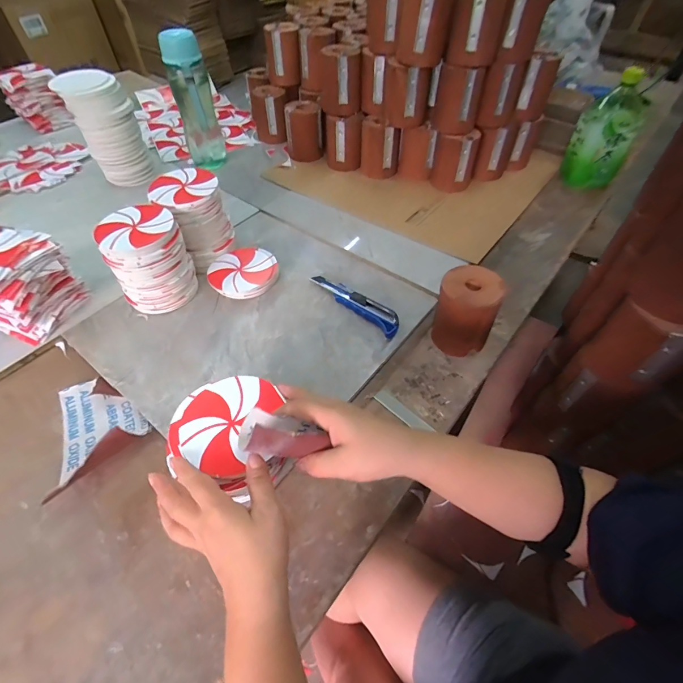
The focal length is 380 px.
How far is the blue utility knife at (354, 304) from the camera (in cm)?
56.5
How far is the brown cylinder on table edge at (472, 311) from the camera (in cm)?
50.9
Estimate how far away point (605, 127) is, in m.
0.687
